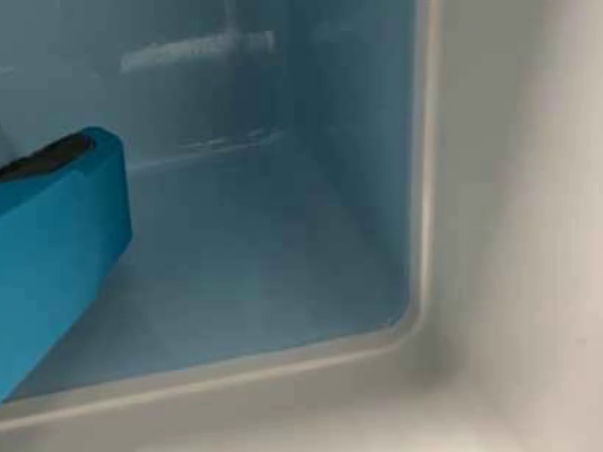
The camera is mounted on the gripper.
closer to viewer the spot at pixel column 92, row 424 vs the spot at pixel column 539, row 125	the spot at pixel column 539, row 125
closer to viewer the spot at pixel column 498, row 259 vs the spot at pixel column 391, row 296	the spot at pixel column 498, row 259
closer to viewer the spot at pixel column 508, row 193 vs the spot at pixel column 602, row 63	the spot at pixel column 602, row 63
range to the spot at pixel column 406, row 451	0.13 metres
